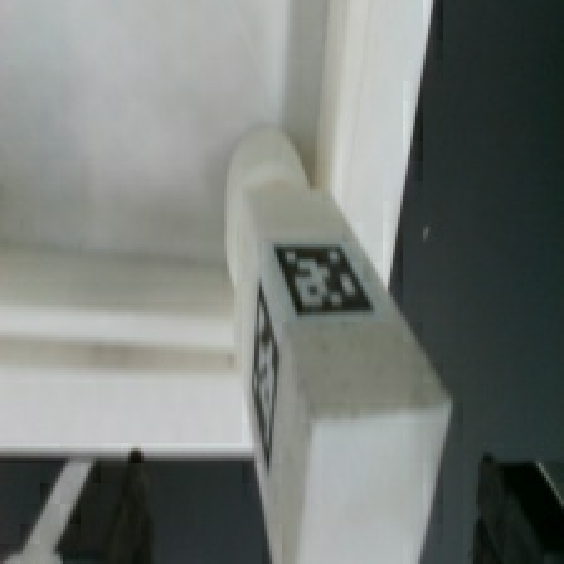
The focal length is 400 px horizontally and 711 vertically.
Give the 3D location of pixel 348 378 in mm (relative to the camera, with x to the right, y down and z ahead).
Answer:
(12, 11, 79)

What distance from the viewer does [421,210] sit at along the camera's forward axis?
0.584 ft

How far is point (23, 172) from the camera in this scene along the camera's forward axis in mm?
149

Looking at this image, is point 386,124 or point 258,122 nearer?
point 386,124

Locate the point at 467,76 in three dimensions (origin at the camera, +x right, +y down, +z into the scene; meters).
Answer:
(0.075, -0.047, 0.166)

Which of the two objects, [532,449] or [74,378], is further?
[532,449]

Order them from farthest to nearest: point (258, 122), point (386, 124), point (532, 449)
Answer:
1. point (532, 449)
2. point (258, 122)
3. point (386, 124)

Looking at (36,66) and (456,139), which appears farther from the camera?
(456,139)

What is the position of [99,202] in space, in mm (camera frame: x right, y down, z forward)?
(-73, -16, 156)

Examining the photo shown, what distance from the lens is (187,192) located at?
160 millimetres

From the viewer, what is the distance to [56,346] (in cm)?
14.2

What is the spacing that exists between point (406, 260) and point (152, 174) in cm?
11.3

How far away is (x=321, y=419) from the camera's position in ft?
0.237

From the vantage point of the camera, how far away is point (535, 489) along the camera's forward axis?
75mm

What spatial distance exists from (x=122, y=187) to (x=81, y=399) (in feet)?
0.154

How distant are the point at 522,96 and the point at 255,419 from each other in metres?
0.142

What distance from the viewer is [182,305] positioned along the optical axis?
0.491 feet

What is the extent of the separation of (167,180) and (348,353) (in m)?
0.100

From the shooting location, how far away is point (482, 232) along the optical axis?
18.6 cm

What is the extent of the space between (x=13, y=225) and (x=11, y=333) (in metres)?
0.030

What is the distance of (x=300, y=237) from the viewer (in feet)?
0.365

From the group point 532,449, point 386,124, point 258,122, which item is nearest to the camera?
point 386,124

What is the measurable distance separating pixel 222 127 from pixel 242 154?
12 millimetres
